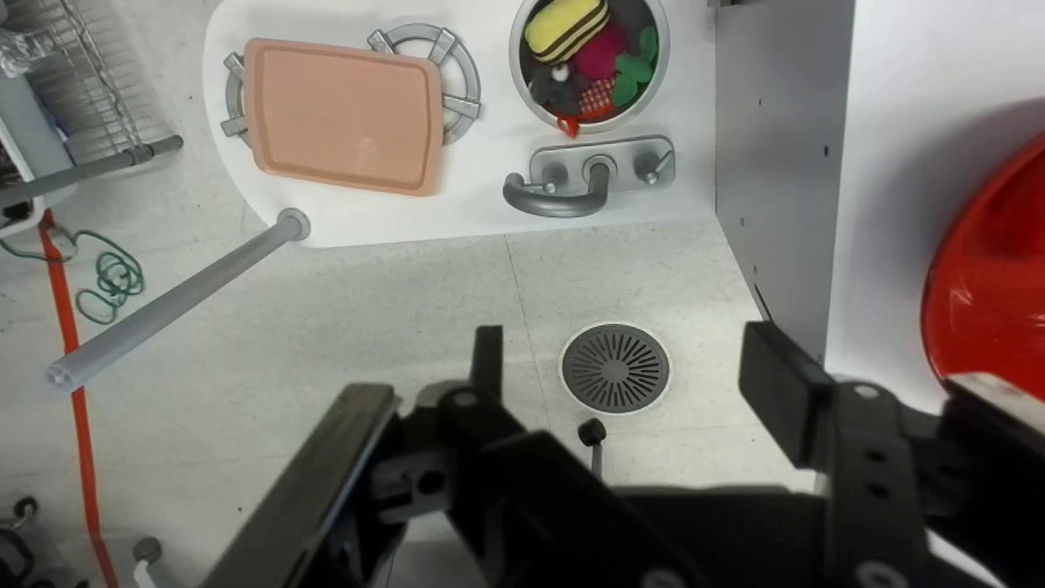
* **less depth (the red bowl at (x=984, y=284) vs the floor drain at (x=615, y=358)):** the red bowl
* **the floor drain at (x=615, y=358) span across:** 9.3 inches
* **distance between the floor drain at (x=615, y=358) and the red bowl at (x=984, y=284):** 41.9 inches
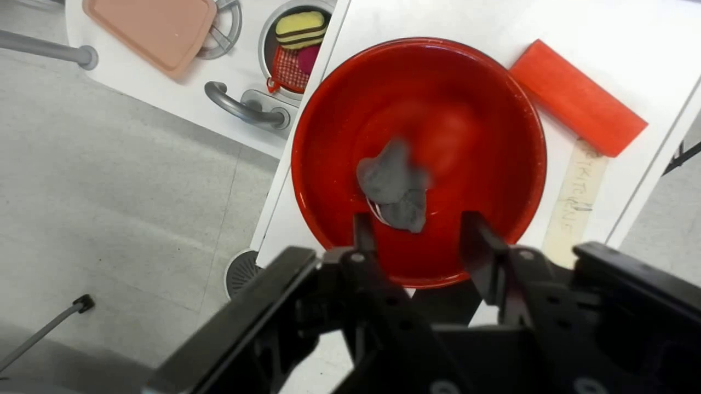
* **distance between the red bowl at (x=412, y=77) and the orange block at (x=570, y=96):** 4.2 inches
